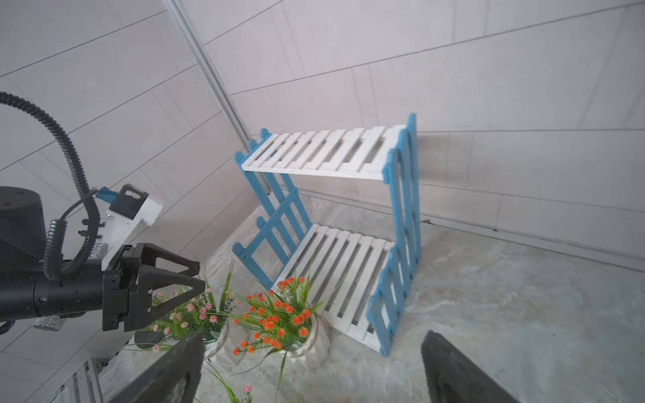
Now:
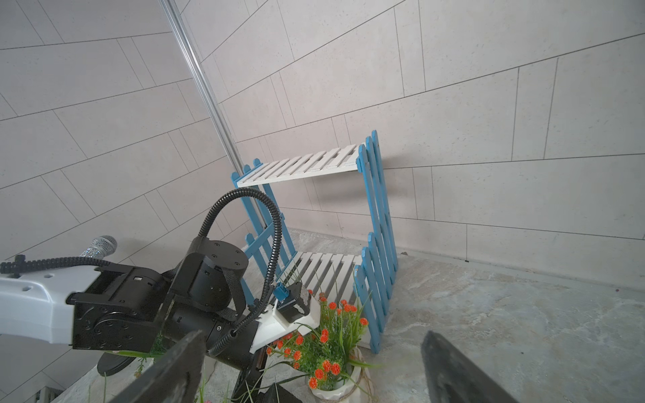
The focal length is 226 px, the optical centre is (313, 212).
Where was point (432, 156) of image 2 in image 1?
[477, 120]
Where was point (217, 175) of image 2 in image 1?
[214, 135]
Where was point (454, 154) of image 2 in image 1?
[506, 120]
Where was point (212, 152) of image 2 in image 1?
[205, 108]
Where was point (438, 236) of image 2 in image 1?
[467, 205]
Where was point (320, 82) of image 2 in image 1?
[338, 19]
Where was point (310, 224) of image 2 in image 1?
[322, 185]
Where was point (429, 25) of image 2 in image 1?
out of view
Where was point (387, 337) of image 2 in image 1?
[415, 315]
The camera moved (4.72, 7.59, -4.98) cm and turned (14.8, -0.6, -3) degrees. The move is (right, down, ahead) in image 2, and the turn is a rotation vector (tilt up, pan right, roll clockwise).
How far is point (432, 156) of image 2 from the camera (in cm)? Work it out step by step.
In image 1: (477, 120)
Lens distortion: small
Without the rotation = (477, 120) rotated by (-14.8, 0.6, 3) degrees = (473, 190)
Parallax in x = 473 - 432 = 41 px
Pixels from centre = 473 - 313 = 160 px
Depth = (focal length * move right - pixels from centre * move ahead) / parallax = (226 * 4.72 - 160 * (-4.98)) / 41 = (1066.72 - (-796.8)) / 41 = 1863.52 / 41 = 45.5 cm
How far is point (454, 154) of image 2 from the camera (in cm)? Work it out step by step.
In image 1: (506, 120)
Lens distortion: small
Without the rotation = (506, 120) rotated by (-14.8, 0.6, 3) degrees = (501, 192)
Parallax in x = 501 - 454 = 47 px
Pixels from centre = 501 - 313 = 188 px
Depth = (focal length * move right - pixels from centre * move ahead) / parallax = (226 * 4.72 - 188 * (-4.98)) / 47 = (1066.72 - (-936.24)) / 47 = 2002.96 / 47 = 42.6 cm
